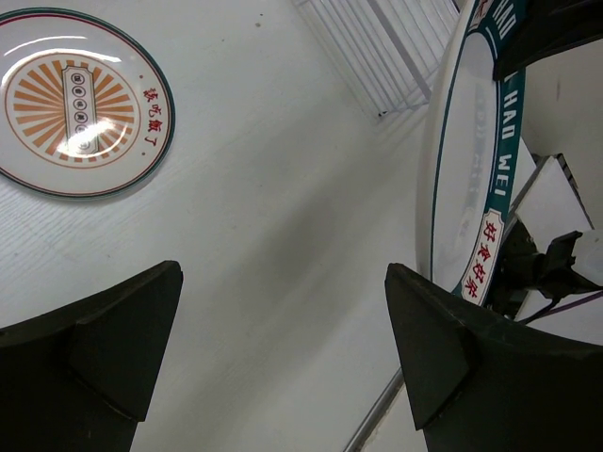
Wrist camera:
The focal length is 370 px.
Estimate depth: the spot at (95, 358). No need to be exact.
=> About 0.09m.
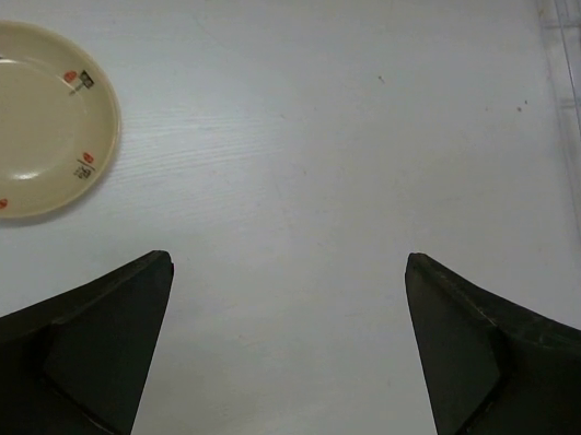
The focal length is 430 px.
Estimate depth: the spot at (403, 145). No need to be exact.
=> About 0.47m.
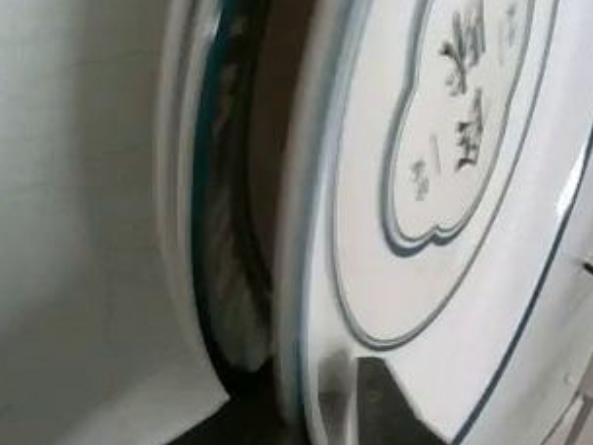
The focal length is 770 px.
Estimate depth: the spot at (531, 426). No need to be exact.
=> About 0.66m.
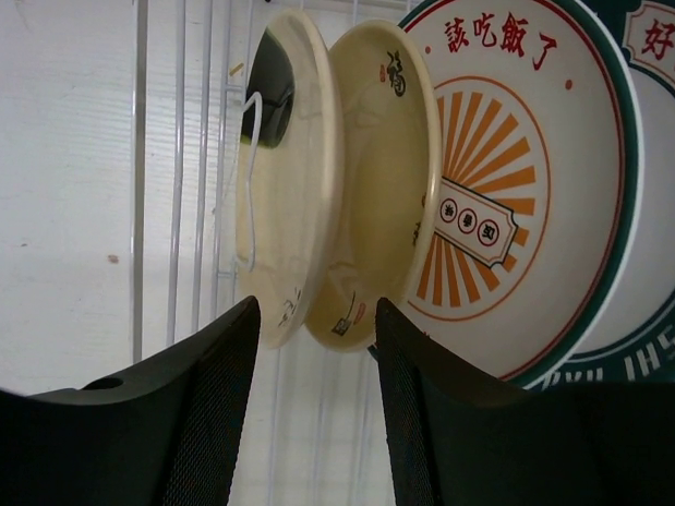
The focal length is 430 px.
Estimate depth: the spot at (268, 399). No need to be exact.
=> About 0.30m.
